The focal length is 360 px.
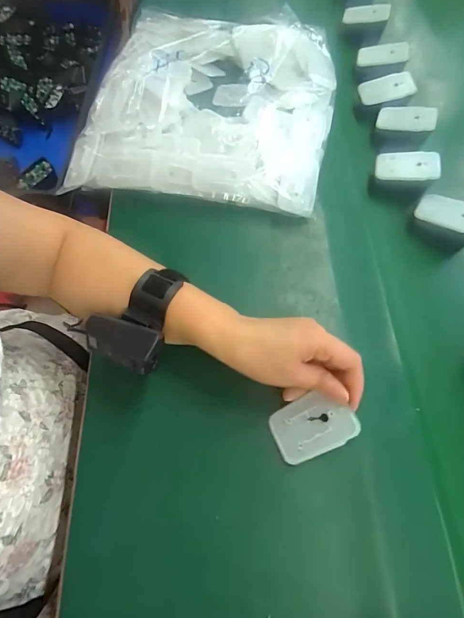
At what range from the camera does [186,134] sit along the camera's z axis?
0.41 meters

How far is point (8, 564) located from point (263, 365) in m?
0.28

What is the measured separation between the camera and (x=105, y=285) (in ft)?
1.08

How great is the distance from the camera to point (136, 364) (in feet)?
0.93

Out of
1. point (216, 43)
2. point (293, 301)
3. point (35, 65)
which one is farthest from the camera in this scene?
point (35, 65)

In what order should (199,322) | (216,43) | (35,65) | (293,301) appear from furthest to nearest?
(35,65) > (216,43) > (293,301) > (199,322)

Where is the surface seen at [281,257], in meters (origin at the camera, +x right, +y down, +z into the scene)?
(0.053, -0.058, 0.395)

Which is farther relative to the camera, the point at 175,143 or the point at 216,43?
the point at 216,43

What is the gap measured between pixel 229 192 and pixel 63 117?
0.46 m

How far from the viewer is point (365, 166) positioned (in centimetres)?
45.2

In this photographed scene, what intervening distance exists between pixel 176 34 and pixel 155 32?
33mm

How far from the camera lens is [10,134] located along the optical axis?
608 millimetres

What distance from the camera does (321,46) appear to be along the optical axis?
469mm

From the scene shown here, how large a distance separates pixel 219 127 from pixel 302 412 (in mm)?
325

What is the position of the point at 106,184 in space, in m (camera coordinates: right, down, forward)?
(-0.141, -0.141, 0.389)

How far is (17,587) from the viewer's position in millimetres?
347

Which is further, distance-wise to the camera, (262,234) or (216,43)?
(216,43)

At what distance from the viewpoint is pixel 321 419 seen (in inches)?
12.79

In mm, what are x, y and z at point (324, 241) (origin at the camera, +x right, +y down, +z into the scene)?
(104, -77, 407)

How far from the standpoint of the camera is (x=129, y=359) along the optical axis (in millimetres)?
287

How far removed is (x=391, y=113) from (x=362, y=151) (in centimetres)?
5.9

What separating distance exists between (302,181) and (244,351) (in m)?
0.21
